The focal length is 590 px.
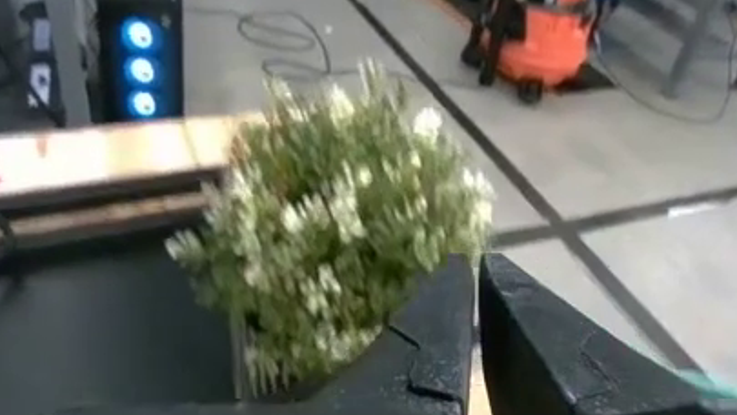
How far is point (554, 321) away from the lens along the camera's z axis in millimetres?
76

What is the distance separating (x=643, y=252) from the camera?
198.2cm

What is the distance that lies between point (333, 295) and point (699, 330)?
5.856ft

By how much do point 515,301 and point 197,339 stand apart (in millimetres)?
438

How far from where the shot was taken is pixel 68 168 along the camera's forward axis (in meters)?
0.615

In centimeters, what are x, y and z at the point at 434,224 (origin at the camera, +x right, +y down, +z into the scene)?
(3.4, 0.9, 30.0)

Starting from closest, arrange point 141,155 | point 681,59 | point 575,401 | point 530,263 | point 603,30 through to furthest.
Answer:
point 575,401, point 141,155, point 530,263, point 681,59, point 603,30

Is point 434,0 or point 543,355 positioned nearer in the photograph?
point 543,355

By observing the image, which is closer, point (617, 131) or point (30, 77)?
point (30, 77)

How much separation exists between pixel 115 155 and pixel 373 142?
0.434 m

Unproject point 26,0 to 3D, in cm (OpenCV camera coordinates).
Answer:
(-135.5, -82.6, 248.3)

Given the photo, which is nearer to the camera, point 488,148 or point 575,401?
point 575,401

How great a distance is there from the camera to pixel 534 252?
1.927 meters

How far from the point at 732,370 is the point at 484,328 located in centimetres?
187.8

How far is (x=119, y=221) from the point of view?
55.8cm

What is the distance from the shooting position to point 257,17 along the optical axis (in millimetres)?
3173

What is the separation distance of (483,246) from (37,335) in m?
0.352

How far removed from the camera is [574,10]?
2567 millimetres

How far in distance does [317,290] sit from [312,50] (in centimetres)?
278.4

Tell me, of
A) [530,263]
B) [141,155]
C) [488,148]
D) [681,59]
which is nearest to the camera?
[141,155]

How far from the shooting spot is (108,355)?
46.8 cm

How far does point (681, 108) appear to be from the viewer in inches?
113.71

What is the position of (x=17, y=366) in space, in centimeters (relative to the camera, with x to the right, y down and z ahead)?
(-24.9, 11.3, 45.2)
